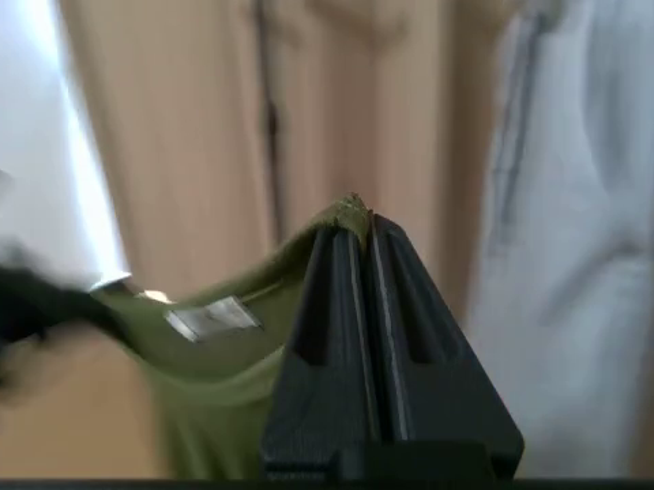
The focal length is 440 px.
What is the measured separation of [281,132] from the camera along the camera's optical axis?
0.874 metres

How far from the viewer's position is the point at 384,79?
65.7 centimetres

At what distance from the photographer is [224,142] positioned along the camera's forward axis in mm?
944

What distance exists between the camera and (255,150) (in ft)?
2.907

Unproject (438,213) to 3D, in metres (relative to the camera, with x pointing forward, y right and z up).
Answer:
(0.683, 0.171, 0.049)

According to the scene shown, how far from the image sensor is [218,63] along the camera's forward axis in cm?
86.9

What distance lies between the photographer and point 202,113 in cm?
93.3

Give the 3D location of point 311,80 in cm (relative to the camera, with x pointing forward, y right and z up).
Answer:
(82.3, -3.1, 30.8)

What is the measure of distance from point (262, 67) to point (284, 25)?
0.083 m

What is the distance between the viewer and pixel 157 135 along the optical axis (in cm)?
105.8

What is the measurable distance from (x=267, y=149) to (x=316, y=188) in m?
0.129

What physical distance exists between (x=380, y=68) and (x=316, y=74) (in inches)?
7.51

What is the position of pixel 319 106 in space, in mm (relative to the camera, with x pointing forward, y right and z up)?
(831, -15, 261)

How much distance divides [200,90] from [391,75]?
44.5 centimetres

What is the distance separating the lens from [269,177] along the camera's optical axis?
913mm

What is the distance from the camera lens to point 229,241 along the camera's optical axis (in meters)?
1.066
